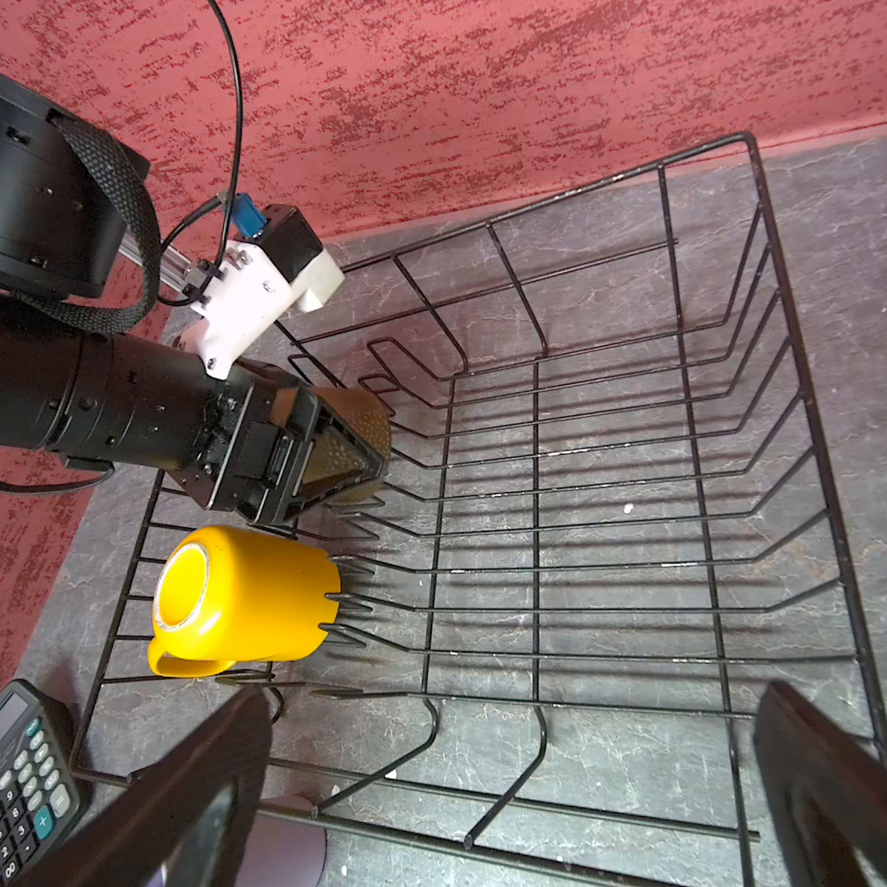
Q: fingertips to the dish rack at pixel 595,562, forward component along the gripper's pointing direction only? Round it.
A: ~21 cm
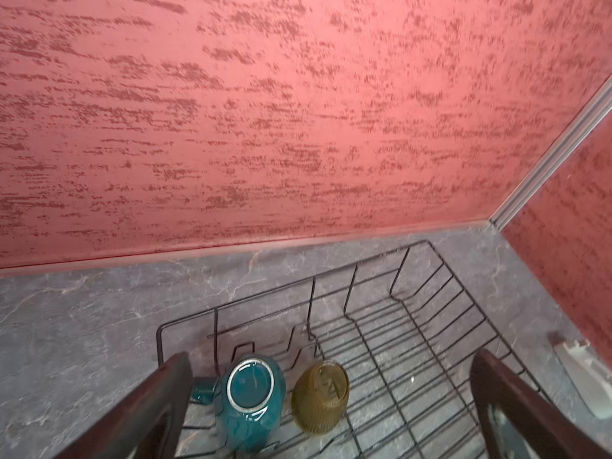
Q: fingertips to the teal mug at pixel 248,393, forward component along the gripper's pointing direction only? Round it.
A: ~11 cm
